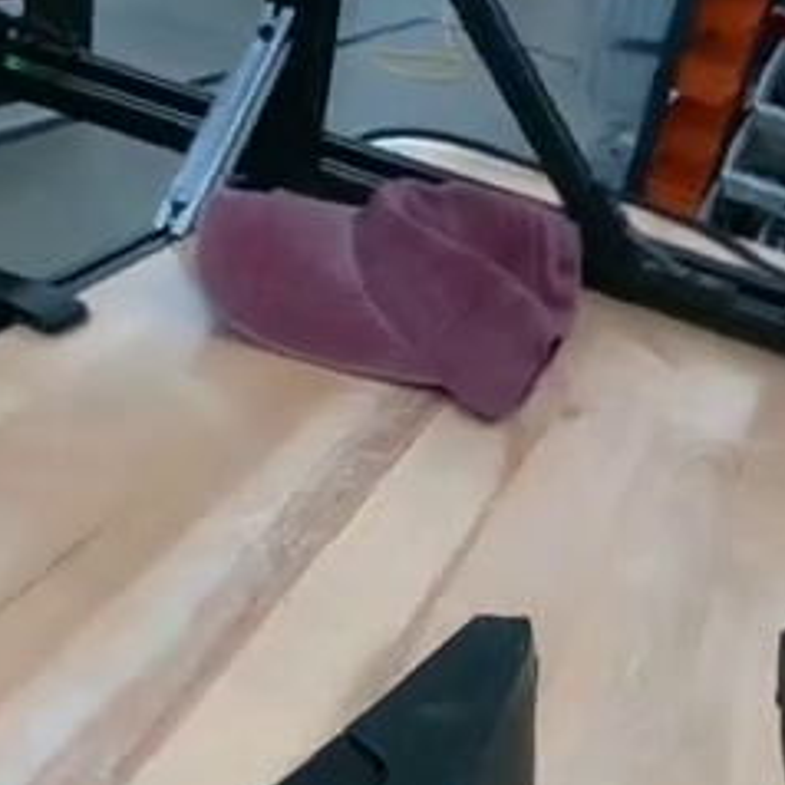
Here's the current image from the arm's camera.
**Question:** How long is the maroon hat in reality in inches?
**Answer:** approximately 7.4 in

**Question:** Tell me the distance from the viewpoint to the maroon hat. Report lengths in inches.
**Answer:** approximately 20.1 in

